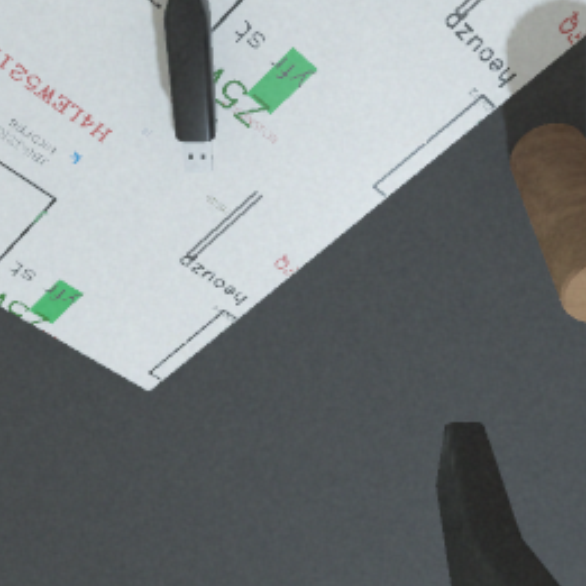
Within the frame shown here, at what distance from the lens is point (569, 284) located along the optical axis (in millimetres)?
221

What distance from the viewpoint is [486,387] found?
0.345 metres

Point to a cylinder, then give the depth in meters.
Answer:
(580, 225), 0.226 meters

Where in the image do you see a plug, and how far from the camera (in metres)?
[191, 72], 0.220 metres

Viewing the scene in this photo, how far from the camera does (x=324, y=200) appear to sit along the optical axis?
263mm

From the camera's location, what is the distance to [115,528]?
16.06 inches

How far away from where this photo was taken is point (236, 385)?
34.3 cm
